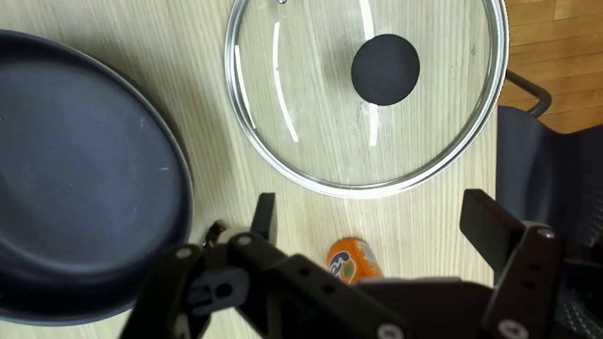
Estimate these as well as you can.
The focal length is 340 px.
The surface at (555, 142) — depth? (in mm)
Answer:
648 mm
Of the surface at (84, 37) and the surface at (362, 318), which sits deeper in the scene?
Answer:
the surface at (84, 37)
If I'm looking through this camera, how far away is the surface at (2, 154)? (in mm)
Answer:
344 mm
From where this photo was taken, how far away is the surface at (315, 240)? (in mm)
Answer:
408 mm
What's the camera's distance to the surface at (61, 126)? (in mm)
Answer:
341 mm
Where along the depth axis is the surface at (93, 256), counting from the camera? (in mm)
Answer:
385 mm
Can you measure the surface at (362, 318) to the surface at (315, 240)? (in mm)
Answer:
341 mm
